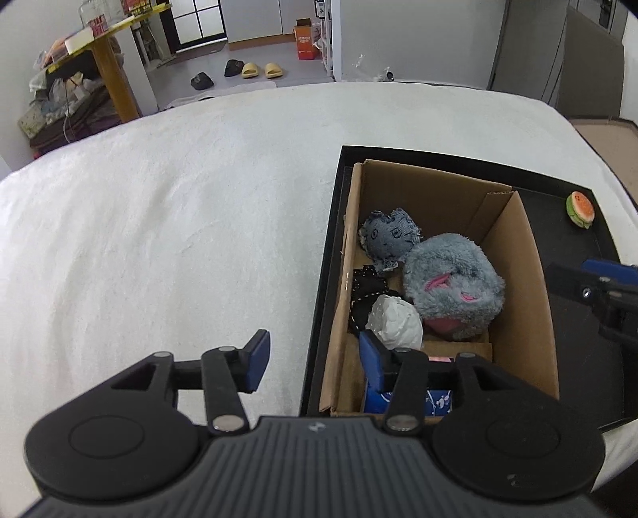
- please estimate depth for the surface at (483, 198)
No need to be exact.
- Roughly 23 cm.
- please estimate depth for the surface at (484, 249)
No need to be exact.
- Roughly 27 cm.
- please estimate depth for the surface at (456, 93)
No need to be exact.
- Roughly 50 cm.
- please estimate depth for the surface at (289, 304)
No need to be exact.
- Roughly 27 cm.
